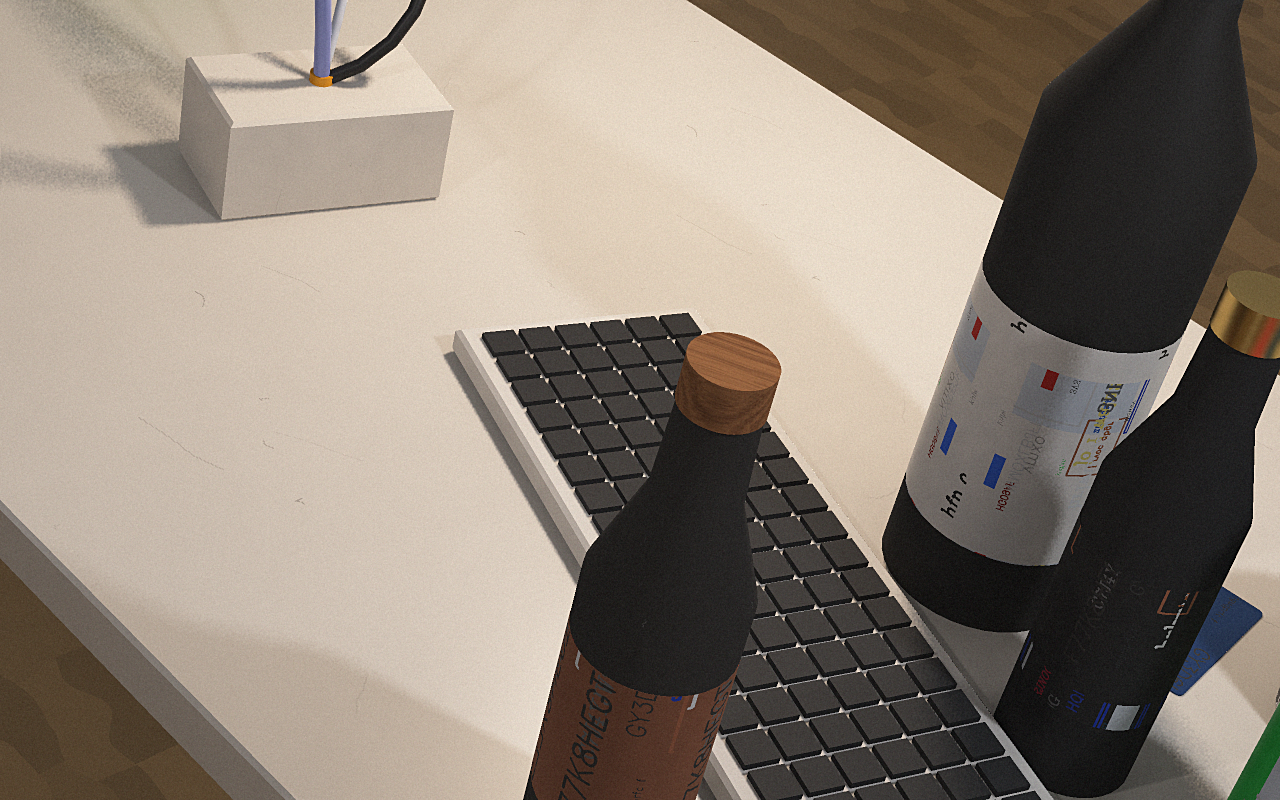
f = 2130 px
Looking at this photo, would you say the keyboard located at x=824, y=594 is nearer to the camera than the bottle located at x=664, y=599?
No.

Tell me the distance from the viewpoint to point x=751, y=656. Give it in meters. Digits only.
0.869

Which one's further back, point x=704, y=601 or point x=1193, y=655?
point x=1193, y=655

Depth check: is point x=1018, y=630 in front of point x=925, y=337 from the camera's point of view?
Yes.

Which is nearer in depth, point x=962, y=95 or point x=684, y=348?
point x=684, y=348

